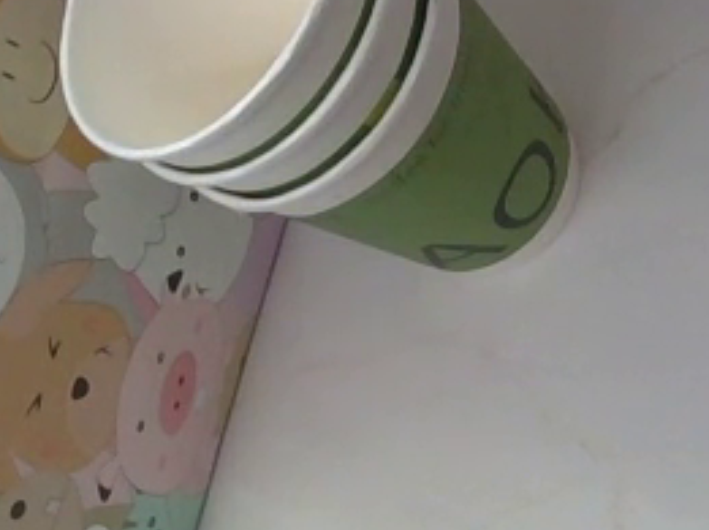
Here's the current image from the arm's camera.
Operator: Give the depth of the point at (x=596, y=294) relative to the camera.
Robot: The point at (x=596, y=294) sits about 323 mm away.
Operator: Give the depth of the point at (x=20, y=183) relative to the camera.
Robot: The point at (x=20, y=183) sits about 305 mm away.
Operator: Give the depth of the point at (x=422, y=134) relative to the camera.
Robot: The point at (x=422, y=134) sits about 259 mm away.
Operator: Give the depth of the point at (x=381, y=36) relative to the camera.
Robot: The point at (x=381, y=36) sits about 234 mm away.
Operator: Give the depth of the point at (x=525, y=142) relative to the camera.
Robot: The point at (x=525, y=142) sits about 297 mm away.
